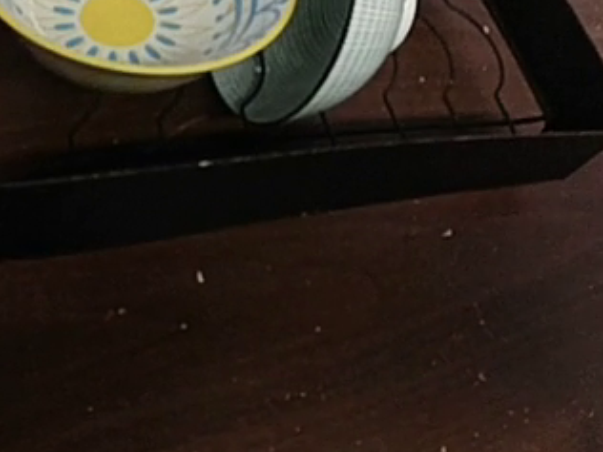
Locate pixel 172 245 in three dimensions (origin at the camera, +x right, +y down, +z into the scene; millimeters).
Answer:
(-51, 7, 251)

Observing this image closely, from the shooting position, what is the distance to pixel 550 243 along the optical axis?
322mm

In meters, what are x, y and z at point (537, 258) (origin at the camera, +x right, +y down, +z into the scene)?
(0.121, 0.015, 0.315)

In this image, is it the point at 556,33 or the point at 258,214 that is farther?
the point at 556,33

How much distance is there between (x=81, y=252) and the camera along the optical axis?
8.91 inches

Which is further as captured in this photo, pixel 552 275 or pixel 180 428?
pixel 552 275

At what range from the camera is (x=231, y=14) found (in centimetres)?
25.1

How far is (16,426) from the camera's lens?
0.662 feet

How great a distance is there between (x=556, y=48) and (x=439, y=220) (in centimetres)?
11.6

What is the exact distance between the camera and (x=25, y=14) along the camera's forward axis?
22.4 centimetres

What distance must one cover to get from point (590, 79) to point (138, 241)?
0.760 feet

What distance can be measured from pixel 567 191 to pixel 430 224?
0.338 ft

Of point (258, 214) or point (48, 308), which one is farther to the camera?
point (258, 214)

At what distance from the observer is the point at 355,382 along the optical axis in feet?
0.827

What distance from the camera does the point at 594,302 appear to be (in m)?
0.317

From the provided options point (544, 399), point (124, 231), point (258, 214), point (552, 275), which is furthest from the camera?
point (552, 275)

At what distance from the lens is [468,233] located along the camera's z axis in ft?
1.000

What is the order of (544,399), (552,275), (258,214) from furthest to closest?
(552,275), (544,399), (258,214)

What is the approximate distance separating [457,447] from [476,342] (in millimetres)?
50

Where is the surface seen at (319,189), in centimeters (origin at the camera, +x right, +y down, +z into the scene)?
(0.7, -1.3, 23.4)

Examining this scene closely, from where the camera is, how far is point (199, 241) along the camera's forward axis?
0.256m

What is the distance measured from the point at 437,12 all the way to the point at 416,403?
212 millimetres

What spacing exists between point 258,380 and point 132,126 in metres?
0.116
